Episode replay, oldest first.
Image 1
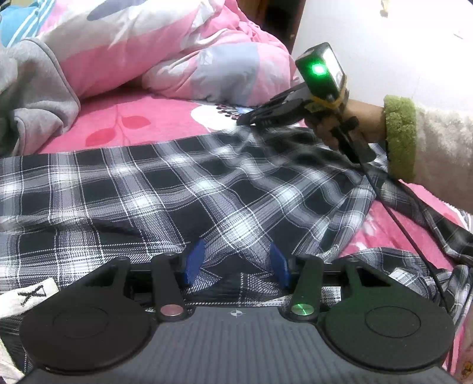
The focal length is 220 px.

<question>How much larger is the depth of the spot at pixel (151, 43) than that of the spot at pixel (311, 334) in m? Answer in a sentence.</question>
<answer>The camera's distance to the spot at pixel (151, 43) is greater than its distance to the spot at pixel (311, 334) by 0.252 m.</answer>
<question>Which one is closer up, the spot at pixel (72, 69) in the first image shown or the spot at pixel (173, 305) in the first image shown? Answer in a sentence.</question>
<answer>Between the spot at pixel (72, 69) in the first image shown and the spot at pixel (173, 305) in the first image shown, the one closer to the camera is the spot at pixel (173, 305) in the first image shown.</answer>
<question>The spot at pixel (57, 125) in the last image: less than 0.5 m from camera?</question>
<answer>Yes</answer>
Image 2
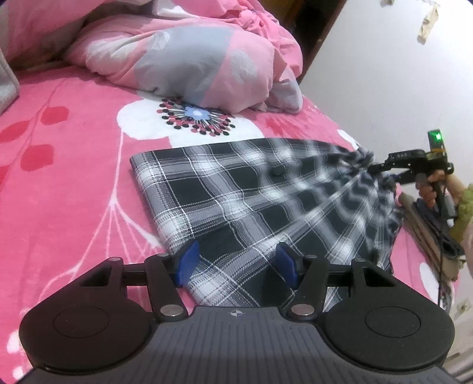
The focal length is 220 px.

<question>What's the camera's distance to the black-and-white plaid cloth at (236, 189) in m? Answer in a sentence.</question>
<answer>Along the camera's viewing axis, the black-and-white plaid cloth at (236, 189) is 0.207 m out.</answer>
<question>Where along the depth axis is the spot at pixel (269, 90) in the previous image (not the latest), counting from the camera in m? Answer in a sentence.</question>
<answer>The camera sees the spot at pixel (269, 90) in the previous image (not the latest) at a depth of 0.439 m.</answer>
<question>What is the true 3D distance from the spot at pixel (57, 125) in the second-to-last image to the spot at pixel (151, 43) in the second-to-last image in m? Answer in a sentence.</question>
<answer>Measured in 3D, the distance from the spot at pixel (57, 125) in the second-to-last image to the spot at pixel (151, 43) in the second-to-last image is 0.211 m.</answer>
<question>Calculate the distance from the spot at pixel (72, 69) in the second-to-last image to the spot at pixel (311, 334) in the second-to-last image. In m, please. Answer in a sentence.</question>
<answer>The distance separating the spot at pixel (72, 69) in the second-to-last image and the spot at pixel (311, 334) in the second-to-last image is roughly 0.387 m.</answer>
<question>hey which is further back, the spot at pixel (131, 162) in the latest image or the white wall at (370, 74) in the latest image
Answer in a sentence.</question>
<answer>Between the spot at pixel (131, 162) in the latest image and the white wall at (370, 74) in the latest image, the more distant from the lens is the white wall at (370, 74) in the latest image.</answer>
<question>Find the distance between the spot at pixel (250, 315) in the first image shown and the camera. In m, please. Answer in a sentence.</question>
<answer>The spot at pixel (250, 315) in the first image shown has a depth from the camera of 0.061 m.</answer>
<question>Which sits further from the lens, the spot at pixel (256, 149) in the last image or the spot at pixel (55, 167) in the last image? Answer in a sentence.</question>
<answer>Between the spot at pixel (55, 167) in the last image and the spot at pixel (256, 149) in the last image, the greater distance from the camera belongs to the spot at pixel (256, 149) in the last image.</answer>
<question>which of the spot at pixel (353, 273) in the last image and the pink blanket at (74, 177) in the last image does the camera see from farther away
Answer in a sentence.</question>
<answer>Between the pink blanket at (74, 177) in the last image and the spot at pixel (353, 273) in the last image, the one that lies farther from the camera is the pink blanket at (74, 177) in the last image.</answer>
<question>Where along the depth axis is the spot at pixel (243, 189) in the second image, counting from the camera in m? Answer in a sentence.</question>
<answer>The spot at pixel (243, 189) in the second image is at a depth of 0.212 m.</answer>
